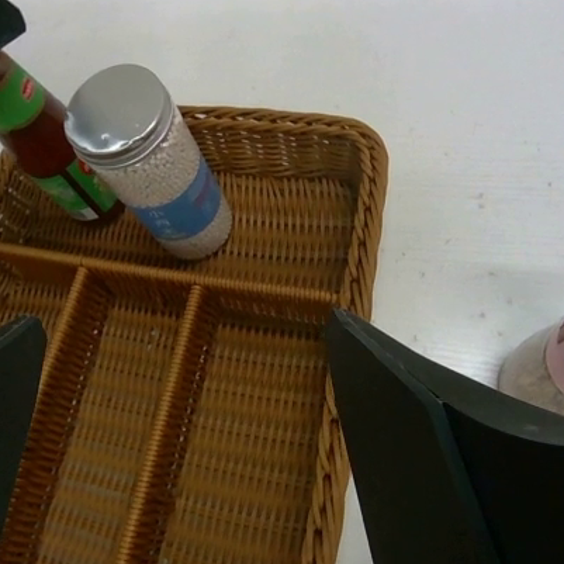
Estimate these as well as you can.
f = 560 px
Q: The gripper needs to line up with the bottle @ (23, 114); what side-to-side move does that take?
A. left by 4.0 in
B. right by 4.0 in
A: A.
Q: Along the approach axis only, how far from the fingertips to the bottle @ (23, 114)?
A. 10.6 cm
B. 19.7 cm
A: B.
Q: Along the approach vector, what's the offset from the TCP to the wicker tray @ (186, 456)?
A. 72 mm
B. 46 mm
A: B.
